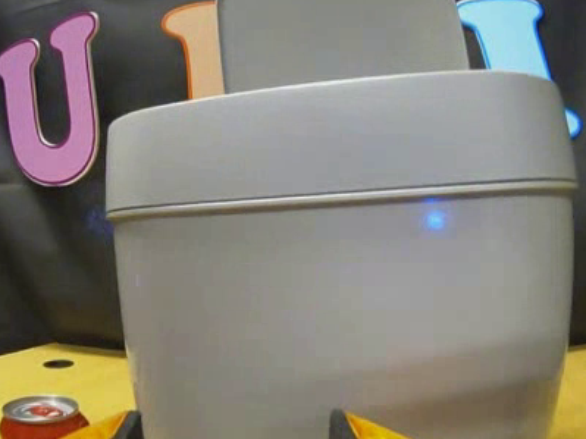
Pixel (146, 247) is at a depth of 17.2 centimeters.
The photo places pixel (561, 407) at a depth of 44.4 centimeters.
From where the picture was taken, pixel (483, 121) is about 14.7 centimeters away.
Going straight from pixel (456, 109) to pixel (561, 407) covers 49.2 centimeters.
